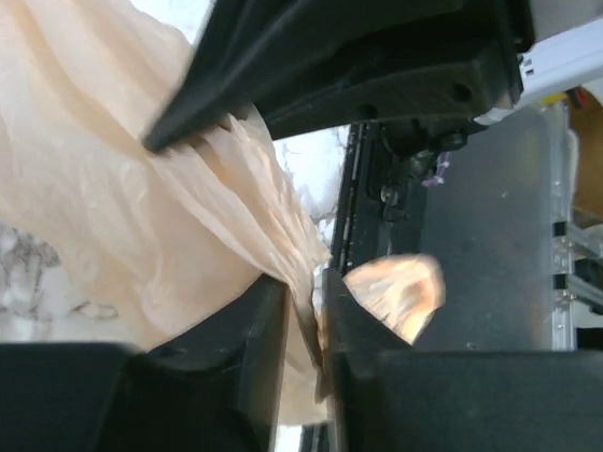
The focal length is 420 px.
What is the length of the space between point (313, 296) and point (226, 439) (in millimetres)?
78

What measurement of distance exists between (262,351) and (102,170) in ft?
0.340

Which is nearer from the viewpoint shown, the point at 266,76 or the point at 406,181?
the point at 266,76

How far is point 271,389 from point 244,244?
43 mm

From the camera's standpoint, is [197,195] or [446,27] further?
[197,195]

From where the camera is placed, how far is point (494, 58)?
0.391ft

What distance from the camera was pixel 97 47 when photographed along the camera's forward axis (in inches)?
6.22

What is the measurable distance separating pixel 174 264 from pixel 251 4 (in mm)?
96

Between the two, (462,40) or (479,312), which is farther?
(479,312)

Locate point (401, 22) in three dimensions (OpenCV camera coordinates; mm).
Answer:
(27, -56, 113)

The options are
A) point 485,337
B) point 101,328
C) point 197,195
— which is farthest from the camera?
point 485,337

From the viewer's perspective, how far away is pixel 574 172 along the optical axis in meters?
0.954

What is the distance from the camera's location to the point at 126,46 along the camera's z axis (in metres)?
0.156

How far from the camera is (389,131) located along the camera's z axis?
56.3 centimetres

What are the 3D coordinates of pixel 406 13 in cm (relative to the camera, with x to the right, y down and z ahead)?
(2.8, -5.7, 11.1)

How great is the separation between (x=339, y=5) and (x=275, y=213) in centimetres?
6.3

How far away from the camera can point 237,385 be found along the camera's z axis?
0.072 meters

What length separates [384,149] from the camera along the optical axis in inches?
22.66

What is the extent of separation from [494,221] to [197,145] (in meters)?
0.678

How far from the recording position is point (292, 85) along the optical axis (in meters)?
0.144

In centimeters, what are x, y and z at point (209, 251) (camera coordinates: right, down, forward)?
(-3.2, 0.9, 14.8)

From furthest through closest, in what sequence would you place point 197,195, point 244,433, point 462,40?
point 197,195
point 462,40
point 244,433

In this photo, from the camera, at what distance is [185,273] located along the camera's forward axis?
155 millimetres
